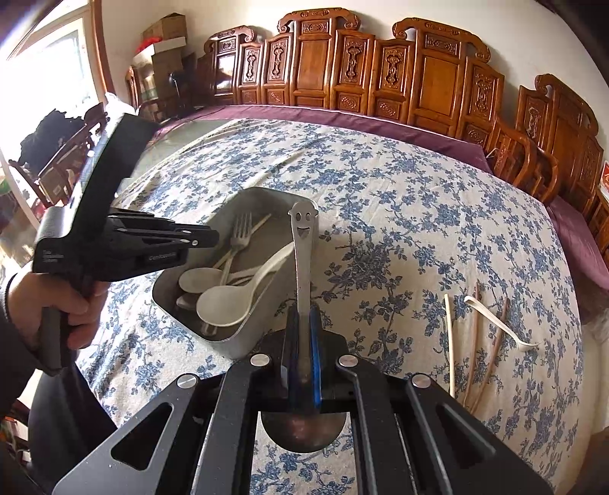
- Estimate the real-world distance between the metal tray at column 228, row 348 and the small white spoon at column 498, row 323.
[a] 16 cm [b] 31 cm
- [b] 31 cm
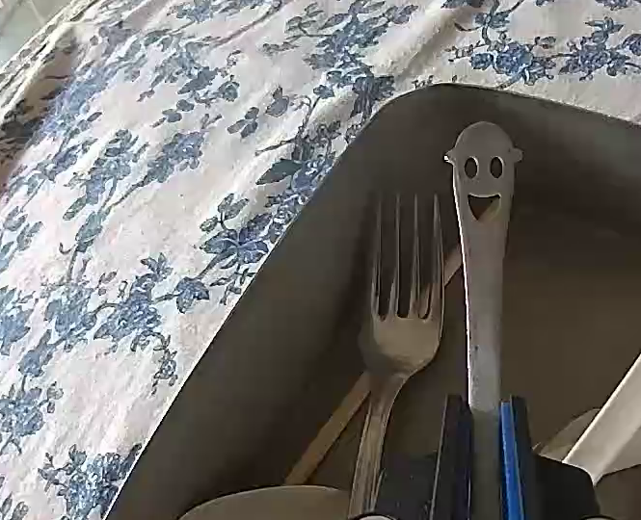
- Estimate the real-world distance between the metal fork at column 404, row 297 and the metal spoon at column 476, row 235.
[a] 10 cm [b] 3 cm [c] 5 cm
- [c] 5 cm
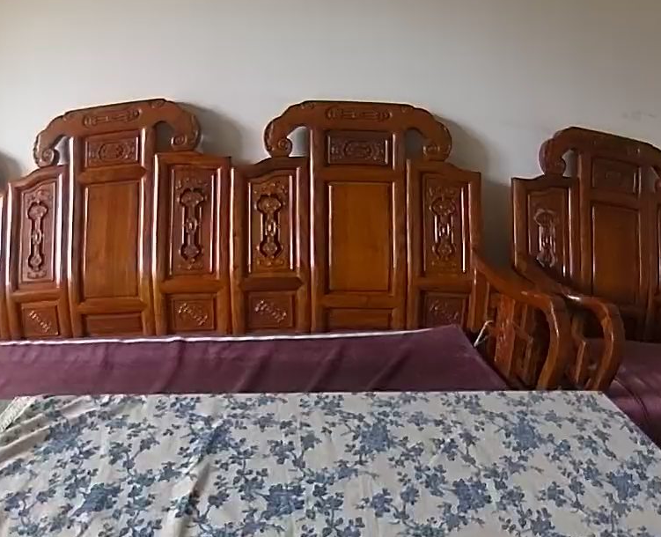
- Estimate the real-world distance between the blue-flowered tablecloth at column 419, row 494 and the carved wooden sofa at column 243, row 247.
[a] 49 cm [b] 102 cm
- [b] 102 cm
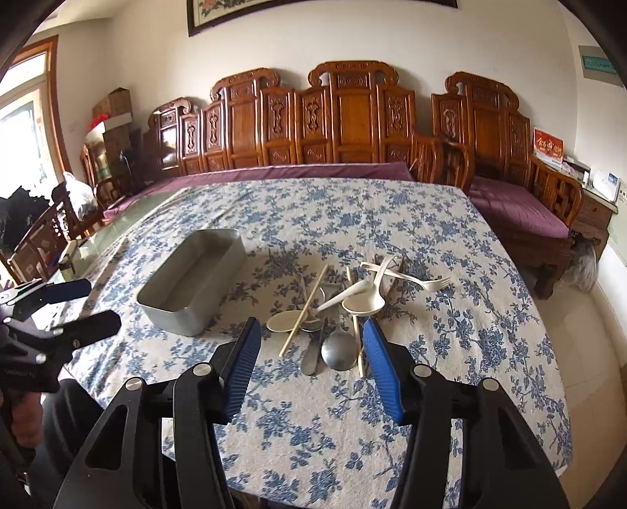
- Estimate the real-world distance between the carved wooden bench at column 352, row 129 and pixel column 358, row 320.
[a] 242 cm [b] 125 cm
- [b] 125 cm
